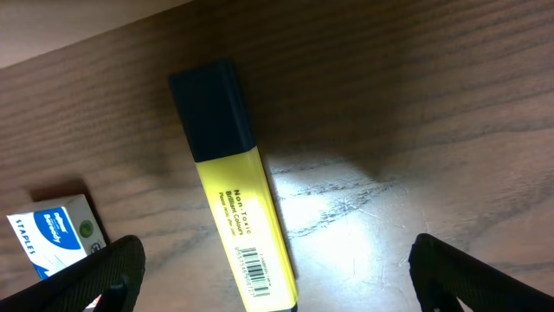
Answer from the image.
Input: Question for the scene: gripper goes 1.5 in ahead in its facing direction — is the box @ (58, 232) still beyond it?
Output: no
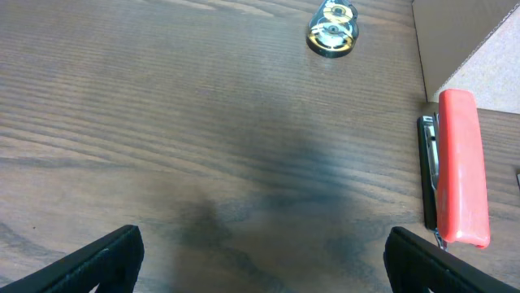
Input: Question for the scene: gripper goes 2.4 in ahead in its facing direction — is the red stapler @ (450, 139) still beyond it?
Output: yes
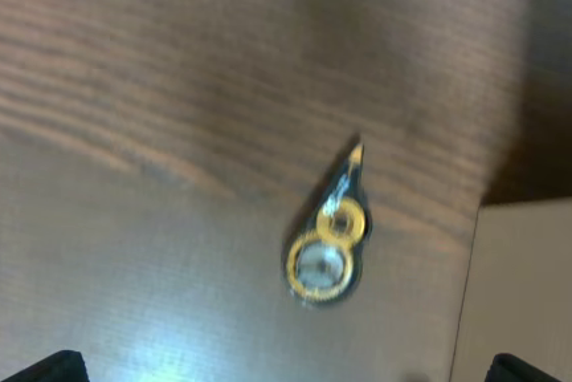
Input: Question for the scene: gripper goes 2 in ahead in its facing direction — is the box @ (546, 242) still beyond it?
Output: yes
